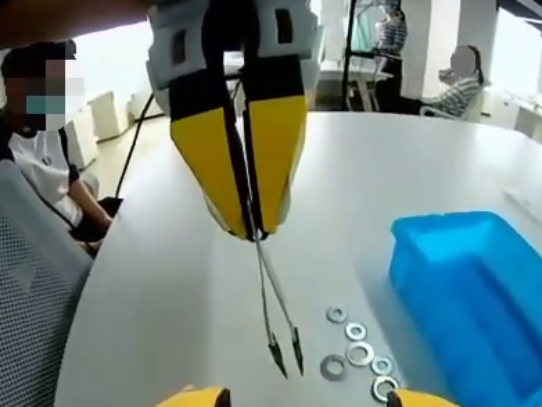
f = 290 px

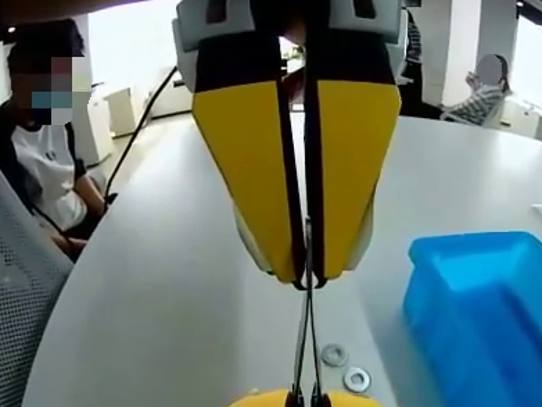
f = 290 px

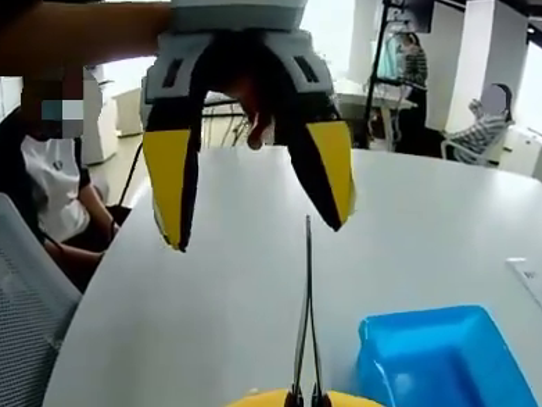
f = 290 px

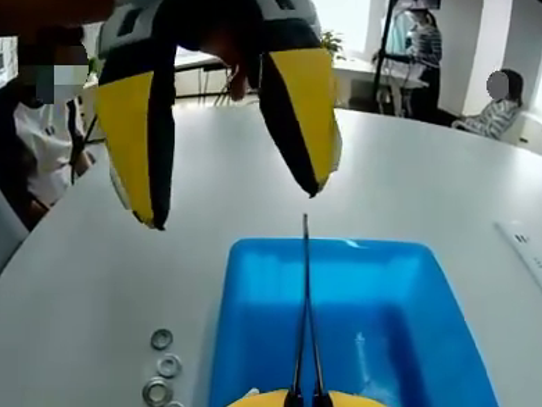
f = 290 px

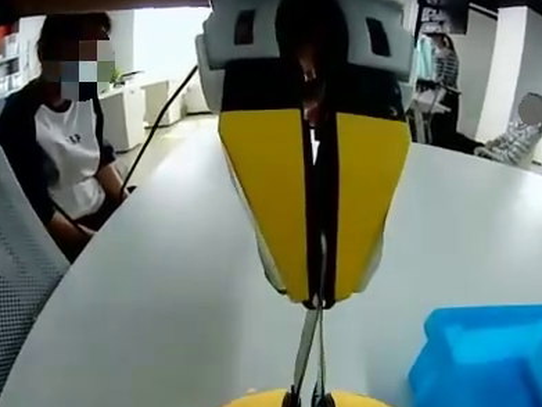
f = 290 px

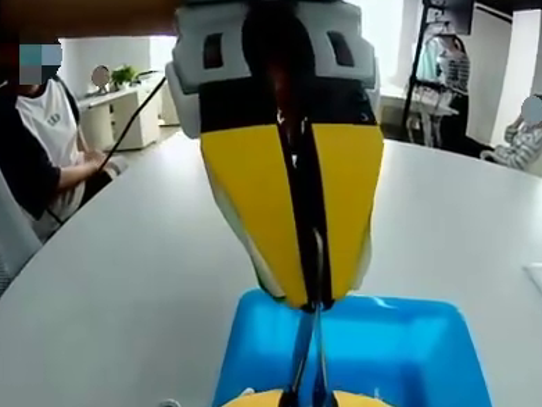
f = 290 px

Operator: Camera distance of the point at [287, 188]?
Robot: about 70 mm
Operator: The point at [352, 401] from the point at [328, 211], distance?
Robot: about 71 mm
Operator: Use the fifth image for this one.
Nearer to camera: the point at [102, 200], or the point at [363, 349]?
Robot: the point at [363, 349]
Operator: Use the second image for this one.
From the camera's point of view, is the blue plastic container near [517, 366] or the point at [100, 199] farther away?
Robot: the point at [100, 199]
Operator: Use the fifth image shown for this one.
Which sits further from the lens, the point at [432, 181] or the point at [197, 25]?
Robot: the point at [197, 25]
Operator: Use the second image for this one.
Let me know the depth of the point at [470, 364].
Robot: about 94 mm
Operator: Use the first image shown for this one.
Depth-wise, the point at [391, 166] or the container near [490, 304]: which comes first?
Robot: the container near [490, 304]
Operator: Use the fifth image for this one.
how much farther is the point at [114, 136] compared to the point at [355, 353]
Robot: about 2739 mm
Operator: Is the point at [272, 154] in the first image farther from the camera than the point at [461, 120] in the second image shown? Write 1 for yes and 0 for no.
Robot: 0
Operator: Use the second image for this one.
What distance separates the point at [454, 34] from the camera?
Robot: about 3077 mm
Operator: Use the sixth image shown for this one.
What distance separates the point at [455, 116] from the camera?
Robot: about 1864 mm
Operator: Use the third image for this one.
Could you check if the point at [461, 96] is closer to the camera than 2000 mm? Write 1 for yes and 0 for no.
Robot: 0
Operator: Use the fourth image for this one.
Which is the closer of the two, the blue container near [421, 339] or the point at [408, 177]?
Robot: the blue container near [421, 339]
